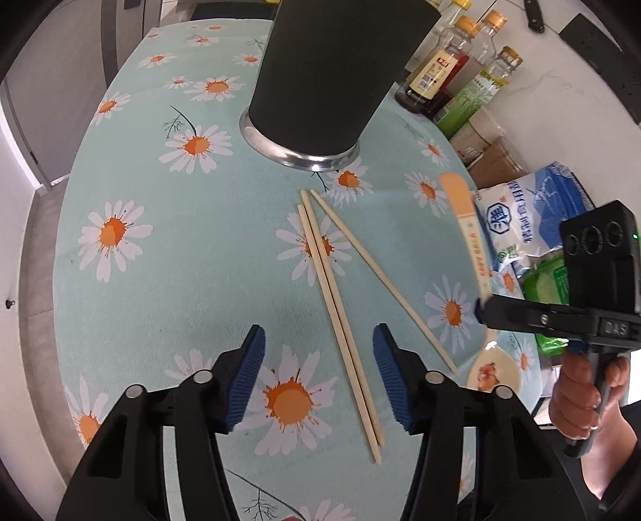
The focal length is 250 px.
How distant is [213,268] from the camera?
0.462 feet

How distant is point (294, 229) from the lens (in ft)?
0.559

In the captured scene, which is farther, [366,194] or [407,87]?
[407,87]

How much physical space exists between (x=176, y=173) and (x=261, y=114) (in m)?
0.080

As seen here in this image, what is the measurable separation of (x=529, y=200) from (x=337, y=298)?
27.4 centimetres

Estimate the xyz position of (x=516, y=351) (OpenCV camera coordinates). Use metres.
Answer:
(0.230, 0.098, 0.214)

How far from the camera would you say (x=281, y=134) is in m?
0.171

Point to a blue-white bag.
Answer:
[532, 213]

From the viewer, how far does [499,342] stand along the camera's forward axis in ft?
0.676

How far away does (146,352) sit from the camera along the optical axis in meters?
0.109

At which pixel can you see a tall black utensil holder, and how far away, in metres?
[333, 72], 0.119 metres

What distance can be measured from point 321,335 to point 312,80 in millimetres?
164

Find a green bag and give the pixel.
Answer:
[549,281]

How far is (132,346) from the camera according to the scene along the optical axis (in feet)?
0.349

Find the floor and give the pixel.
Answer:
[35, 320]

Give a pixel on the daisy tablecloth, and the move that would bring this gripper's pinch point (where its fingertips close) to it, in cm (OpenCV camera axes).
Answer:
(160, 248), offset (-10.2, -4.7, 0.2)

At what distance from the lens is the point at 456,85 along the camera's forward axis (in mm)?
267

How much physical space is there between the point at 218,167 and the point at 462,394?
0.201 meters

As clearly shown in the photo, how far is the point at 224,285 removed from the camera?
5.51 inches

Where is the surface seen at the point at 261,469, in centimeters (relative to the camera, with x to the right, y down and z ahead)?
(-3.6, 11.7, 10.5)

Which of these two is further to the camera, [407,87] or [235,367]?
[407,87]

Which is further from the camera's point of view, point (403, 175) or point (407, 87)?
point (407, 87)

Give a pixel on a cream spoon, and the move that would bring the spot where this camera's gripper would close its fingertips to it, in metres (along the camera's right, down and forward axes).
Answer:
(464,225), offset (0.082, -0.060, -0.007)
